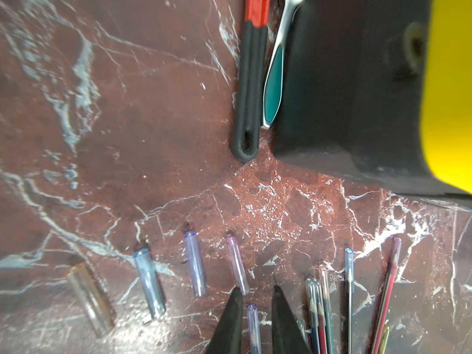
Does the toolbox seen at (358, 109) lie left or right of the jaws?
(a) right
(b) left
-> (a) right
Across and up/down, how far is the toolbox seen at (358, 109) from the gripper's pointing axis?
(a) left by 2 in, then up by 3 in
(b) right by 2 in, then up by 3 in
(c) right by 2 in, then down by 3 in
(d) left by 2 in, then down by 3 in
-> (b) right by 2 in, then up by 3 in
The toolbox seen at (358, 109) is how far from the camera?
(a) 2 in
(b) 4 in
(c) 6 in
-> (b) 4 in
